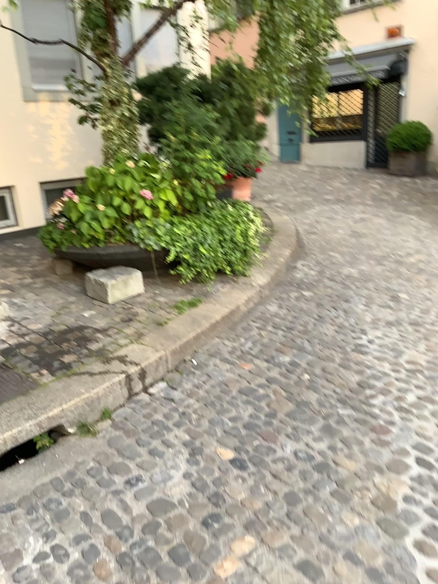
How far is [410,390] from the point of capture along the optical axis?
2834mm

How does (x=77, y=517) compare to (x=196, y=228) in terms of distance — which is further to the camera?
(x=196, y=228)

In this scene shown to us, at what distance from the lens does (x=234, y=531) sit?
190 centimetres

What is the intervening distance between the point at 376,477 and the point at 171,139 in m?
3.25

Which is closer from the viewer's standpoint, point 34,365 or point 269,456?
point 269,456

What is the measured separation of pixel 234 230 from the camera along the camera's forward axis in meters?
4.57

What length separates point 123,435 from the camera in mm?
2631

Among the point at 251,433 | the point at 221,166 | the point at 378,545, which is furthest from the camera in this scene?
the point at 221,166

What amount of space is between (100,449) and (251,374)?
1.07 m

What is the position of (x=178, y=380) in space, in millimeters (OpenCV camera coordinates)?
(-273, 590, 3168)

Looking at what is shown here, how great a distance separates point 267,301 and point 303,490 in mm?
2374

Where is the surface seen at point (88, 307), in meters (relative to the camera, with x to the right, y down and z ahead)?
(-1.08, 0.15, 4.03)

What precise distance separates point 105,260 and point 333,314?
88.2 inches

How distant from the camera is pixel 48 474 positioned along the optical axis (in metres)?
2.36

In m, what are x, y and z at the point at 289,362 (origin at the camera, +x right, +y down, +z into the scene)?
(0.47, 0.48, 3.26)

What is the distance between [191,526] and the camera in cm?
194

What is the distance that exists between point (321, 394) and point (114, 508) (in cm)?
133

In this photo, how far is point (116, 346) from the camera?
338 cm

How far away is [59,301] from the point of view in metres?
4.21

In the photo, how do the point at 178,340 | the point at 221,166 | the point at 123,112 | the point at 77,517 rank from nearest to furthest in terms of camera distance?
1. the point at 77,517
2. the point at 178,340
3. the point at 221,166
4. the point at 123,112

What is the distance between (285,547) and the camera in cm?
181

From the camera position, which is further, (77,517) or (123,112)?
(123,112)

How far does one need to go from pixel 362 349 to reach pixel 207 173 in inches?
79.3
